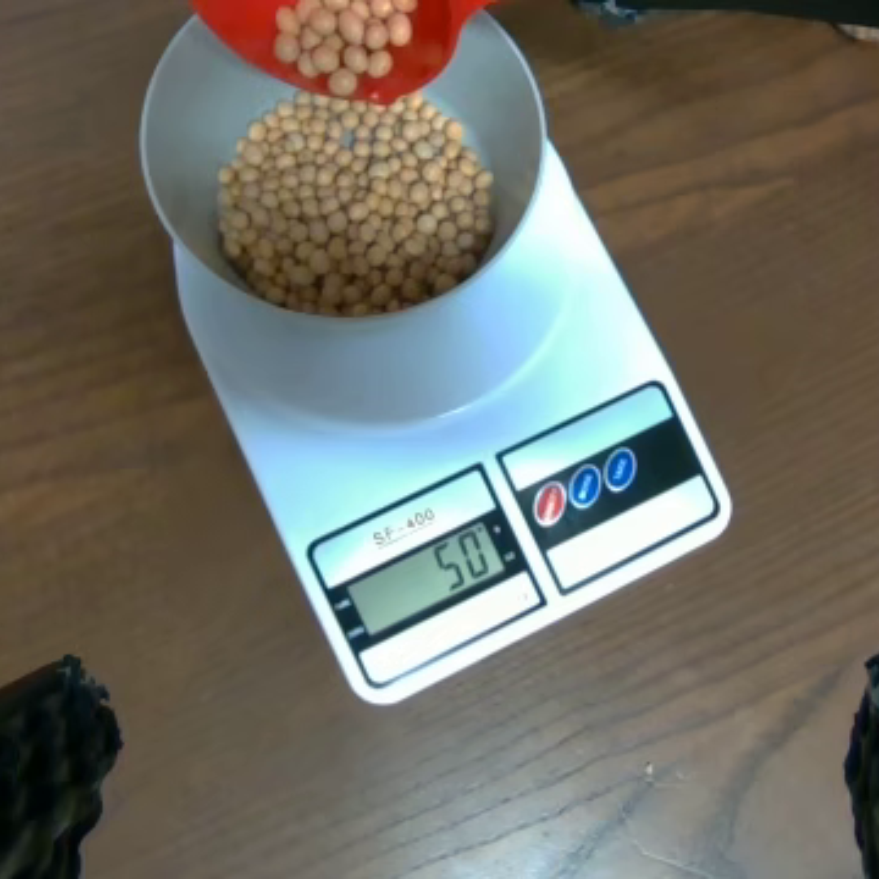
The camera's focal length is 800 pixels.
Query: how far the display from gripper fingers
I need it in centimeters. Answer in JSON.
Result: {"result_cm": 18.5}
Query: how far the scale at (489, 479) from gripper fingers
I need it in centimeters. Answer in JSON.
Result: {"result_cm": 18.9}
